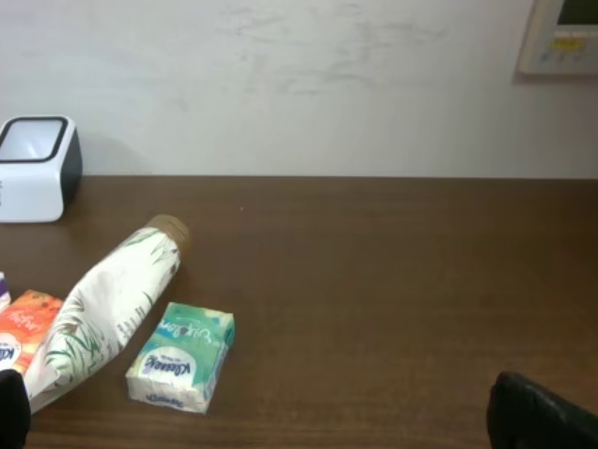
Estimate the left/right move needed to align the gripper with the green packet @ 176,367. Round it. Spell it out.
five centimetres left

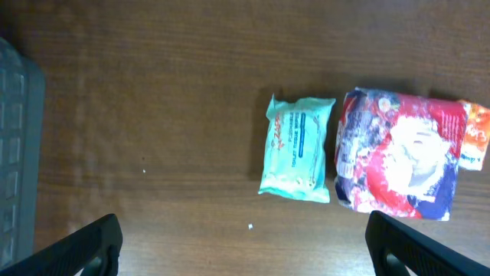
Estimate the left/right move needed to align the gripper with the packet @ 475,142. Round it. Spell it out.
twenty-seven centimetres right

